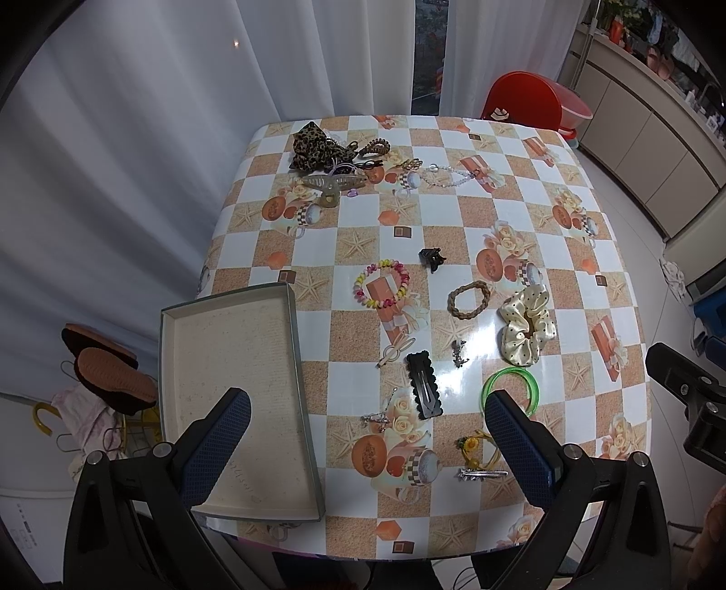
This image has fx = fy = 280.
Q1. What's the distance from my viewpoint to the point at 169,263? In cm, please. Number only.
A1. 51.7

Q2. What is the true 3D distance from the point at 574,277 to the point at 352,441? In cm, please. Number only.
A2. 40.8

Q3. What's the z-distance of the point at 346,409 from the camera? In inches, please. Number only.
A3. 12.6

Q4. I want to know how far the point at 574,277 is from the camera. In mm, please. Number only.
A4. 355

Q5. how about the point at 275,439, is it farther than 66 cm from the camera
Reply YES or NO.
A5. NO.

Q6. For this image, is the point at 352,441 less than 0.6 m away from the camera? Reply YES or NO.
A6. YES.

